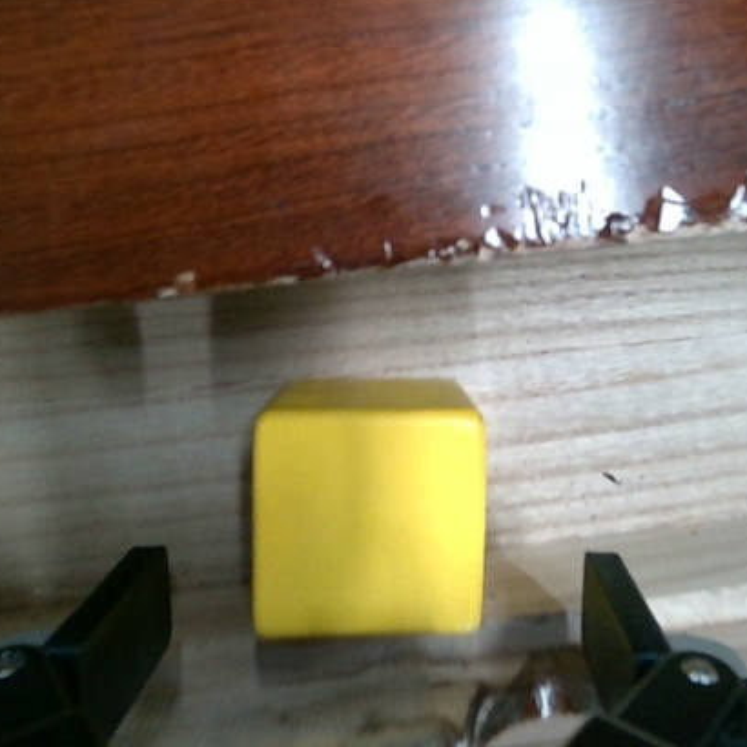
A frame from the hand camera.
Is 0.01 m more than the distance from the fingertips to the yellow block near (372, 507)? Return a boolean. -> false
